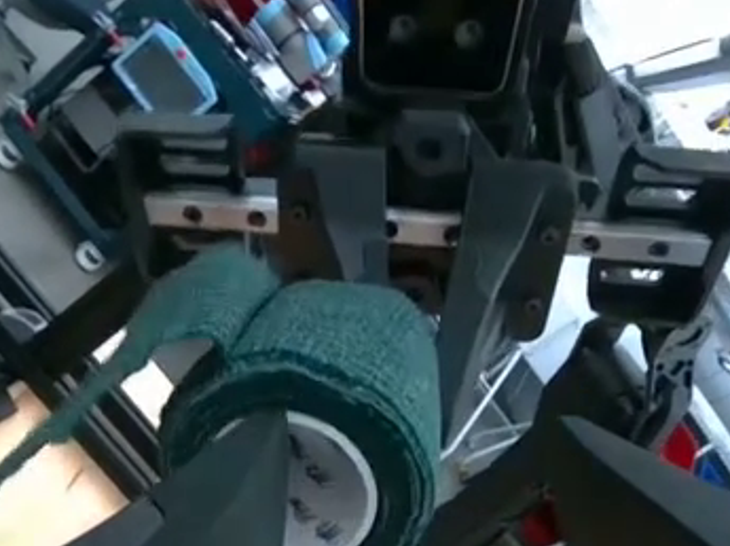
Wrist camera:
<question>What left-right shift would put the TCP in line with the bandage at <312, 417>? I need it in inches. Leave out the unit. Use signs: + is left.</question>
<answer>0.7</answer>
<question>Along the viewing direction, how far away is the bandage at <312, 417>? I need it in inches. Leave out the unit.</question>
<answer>4.2</answer>
